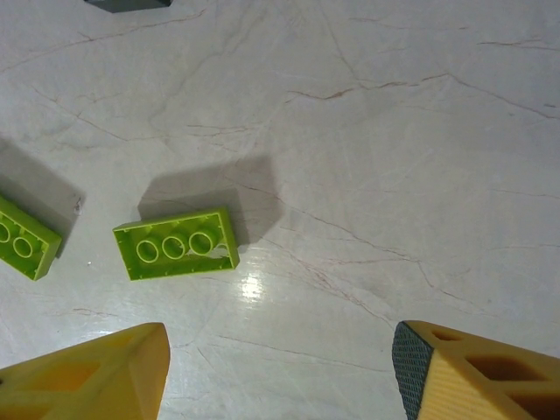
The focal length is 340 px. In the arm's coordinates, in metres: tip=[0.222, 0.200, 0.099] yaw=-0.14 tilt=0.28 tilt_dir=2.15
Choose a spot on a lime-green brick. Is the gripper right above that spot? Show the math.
Lime-green brick: pixel (195, 242)
Going straight down, the gripper lands at: (312, 238)
Error right in the picture ≈ -0.060 m
Error up in the picture ≈ -0.002 m
Picture right, in the arm's axes = (cos(yaw), sin(yaw)) = (cos(-0.14), sin(-0.14)) = (0.990, -0.140)
Picture up, in the arm's axes = (-sin(yaw), cos(yaw)) = (0.140, 0.990)
Move = error right × picture right + error up × picture up = -0.060 × (0.990, -0.140) + (-0.002) × (0.140, 0.990) = (-0.060, 0.006) m
New position = tip + move = (0.222, 0.200) + (-0.060, 0.006) = (0.162, 0.206) m
Length of the move = √((-0.060)² + 0.006²) = 0.060 m
Lined up (within 0.02 m)? 0.060 ≥ 0.02, so no
